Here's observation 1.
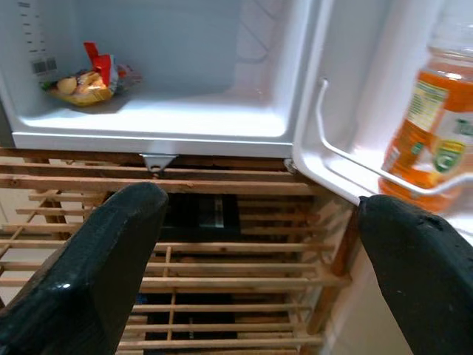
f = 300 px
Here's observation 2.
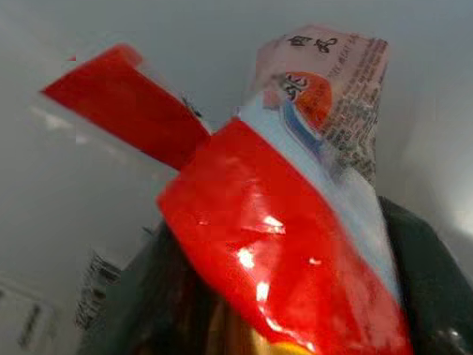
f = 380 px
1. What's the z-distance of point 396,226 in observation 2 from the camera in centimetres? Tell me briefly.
7.0 cm from the camera.
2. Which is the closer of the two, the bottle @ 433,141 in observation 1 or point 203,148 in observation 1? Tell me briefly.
The bottle @ 433,141 in observation 1 is nearer the lens.
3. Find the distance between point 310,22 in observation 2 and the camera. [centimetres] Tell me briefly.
The camera is 12.0 cm from point 310,22 in observation 2.
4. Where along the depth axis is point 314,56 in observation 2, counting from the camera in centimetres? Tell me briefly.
That's 9.8 cm.
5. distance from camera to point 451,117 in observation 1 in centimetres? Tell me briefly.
Estimated at 21.8 cm.
